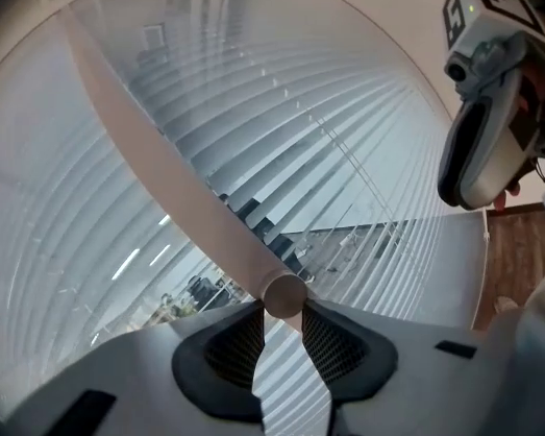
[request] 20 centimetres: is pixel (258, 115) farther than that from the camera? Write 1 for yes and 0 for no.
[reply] 0
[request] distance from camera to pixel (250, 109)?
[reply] Approximately 16.0 centimetres
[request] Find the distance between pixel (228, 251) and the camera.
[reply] Approximately 10.2 centimetres
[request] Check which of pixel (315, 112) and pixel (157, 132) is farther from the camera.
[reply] Pixel (315, 112)
